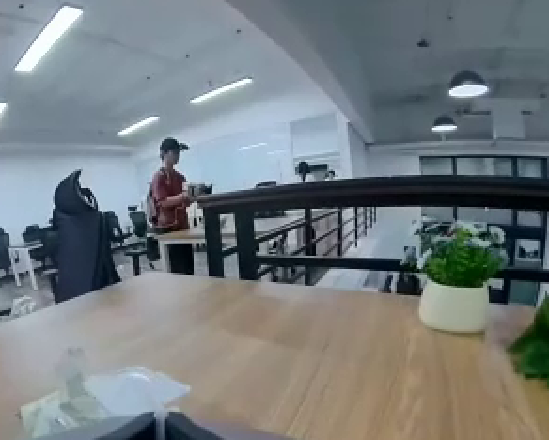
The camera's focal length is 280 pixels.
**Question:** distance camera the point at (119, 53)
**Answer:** 378.0cm

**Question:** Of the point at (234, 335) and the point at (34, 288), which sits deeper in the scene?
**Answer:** the point at (34, 288)

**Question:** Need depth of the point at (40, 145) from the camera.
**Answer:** 451.4cm

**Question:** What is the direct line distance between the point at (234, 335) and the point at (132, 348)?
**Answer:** 18.1cm

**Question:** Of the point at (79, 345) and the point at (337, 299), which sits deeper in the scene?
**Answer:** the point at (337, 299)

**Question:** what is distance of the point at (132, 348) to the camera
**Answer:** 40.5cm

